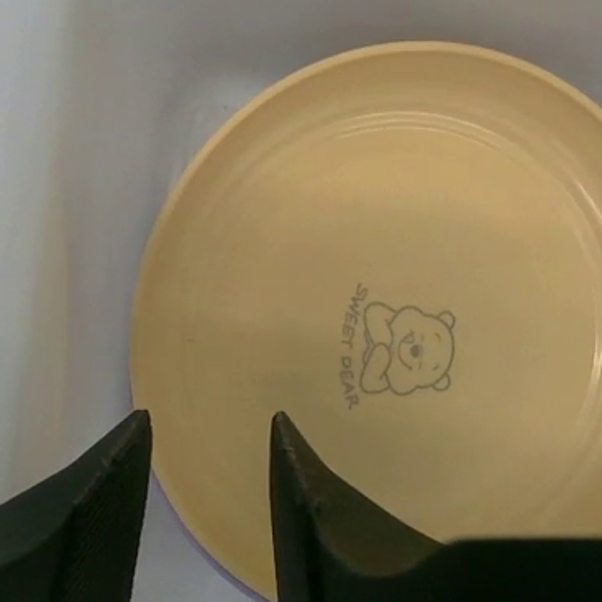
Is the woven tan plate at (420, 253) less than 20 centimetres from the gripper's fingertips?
yes

